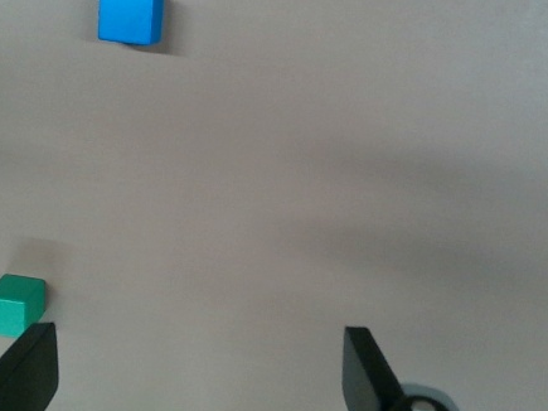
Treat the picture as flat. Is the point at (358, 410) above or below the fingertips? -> below
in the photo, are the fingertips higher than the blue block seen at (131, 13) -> no
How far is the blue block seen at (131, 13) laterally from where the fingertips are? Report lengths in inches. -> left: 3.2
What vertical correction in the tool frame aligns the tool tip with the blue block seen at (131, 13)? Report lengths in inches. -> up: 6.3
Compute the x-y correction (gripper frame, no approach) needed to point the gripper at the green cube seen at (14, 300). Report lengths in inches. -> left: 9.1 / down: 5.4
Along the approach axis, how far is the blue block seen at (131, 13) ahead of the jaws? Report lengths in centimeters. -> 29.6
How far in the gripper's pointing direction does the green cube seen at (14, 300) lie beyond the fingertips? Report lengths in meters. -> 0.358
